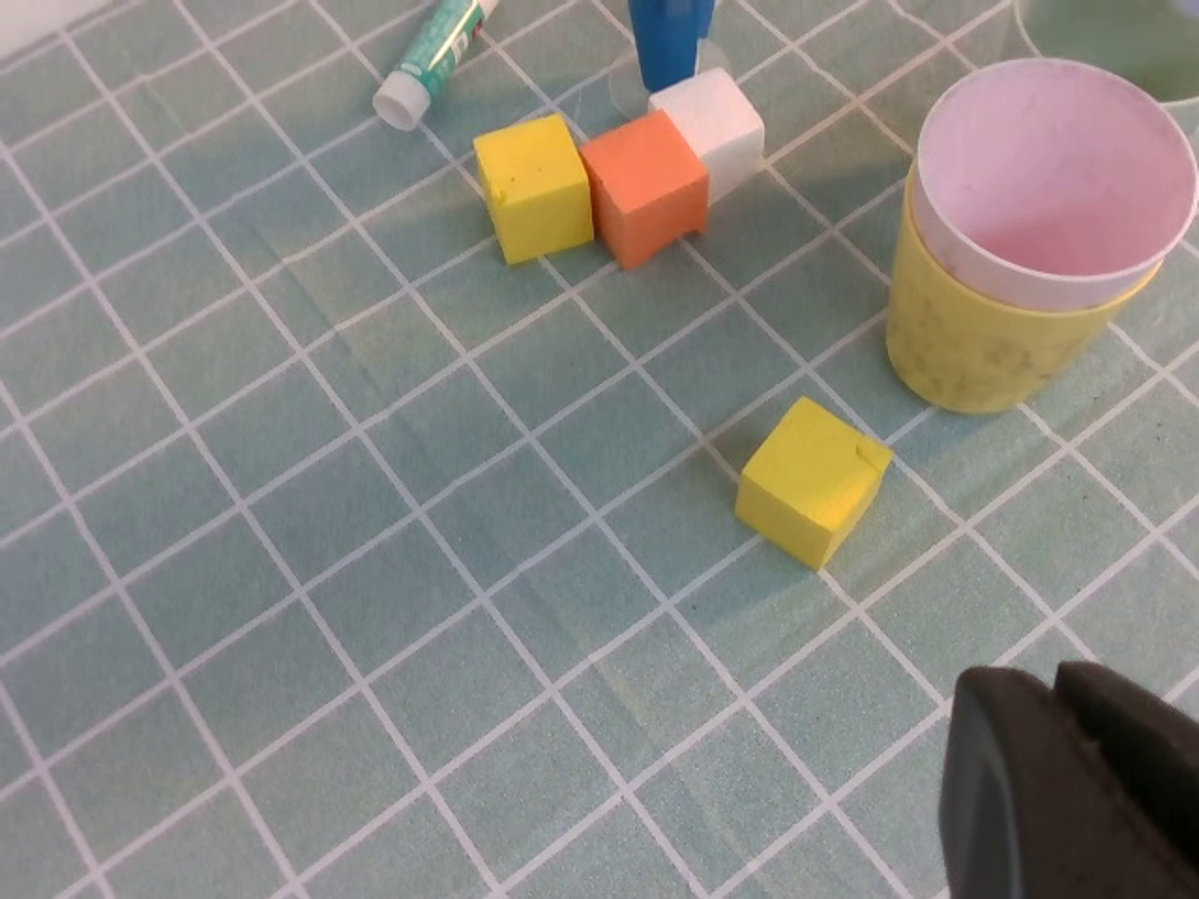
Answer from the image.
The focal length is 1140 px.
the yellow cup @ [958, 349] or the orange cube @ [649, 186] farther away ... orange cube
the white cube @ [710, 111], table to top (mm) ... 31
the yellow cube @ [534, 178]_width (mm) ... 36
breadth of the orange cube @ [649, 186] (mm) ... 43
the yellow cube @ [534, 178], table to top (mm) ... 38
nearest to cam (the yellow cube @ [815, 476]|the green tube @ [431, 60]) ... yellow cube
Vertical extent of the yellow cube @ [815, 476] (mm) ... 36
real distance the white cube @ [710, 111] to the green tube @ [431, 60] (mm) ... 119
